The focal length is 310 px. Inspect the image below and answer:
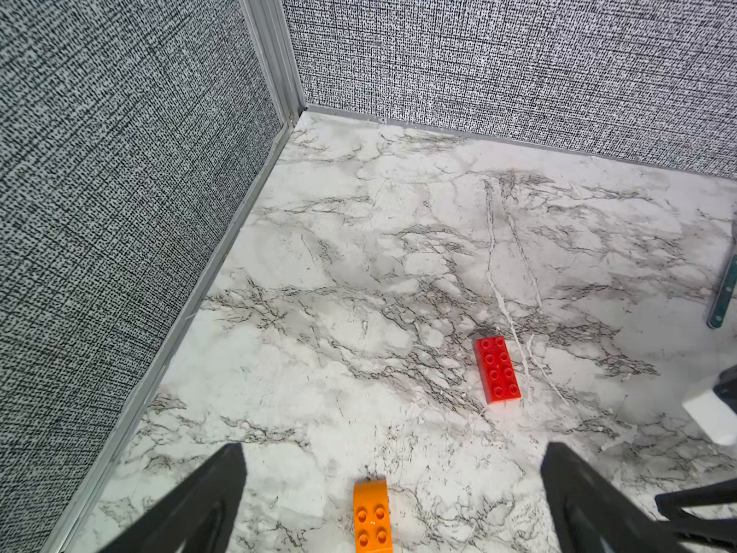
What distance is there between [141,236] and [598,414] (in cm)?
54.7

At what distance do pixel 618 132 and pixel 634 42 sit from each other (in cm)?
11.7

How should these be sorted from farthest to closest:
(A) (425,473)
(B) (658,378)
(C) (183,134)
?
(C) (183,134)
(B) (658,378)
(A) (425,473)

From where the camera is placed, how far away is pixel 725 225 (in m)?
0.396

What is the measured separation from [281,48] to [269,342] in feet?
1.428

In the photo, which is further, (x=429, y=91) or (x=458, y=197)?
(x=429, y=91)

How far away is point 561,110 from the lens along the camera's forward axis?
1.537 ft

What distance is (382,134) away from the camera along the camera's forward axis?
0.510 m

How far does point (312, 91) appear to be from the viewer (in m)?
0.561

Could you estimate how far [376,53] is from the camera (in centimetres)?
48.6

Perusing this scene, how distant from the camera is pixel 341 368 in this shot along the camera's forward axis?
345 millimetres

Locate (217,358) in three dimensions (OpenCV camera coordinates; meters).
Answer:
(-0.169, 0.087, 0.359)

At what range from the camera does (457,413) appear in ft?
1.041

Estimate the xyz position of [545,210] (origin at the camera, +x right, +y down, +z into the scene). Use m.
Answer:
(0.252, -0.088, 0.424)

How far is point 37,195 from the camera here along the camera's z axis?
29.7cm

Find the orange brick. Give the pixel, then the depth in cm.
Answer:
[371, 517], 26.7 cm

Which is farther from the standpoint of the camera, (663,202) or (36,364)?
(663,202)

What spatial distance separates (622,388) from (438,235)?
0.866 feet
